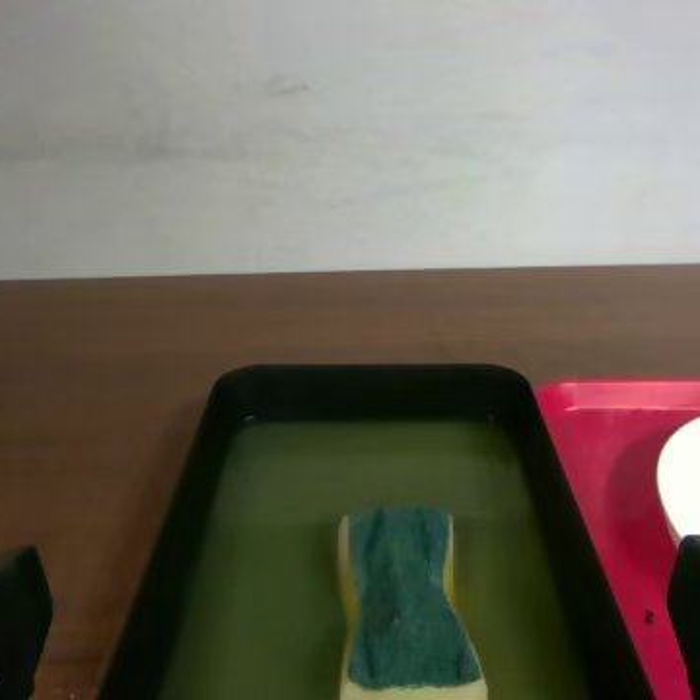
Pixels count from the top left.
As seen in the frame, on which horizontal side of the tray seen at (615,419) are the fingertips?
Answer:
Left.
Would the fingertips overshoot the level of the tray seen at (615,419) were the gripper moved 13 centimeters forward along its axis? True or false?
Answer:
False.
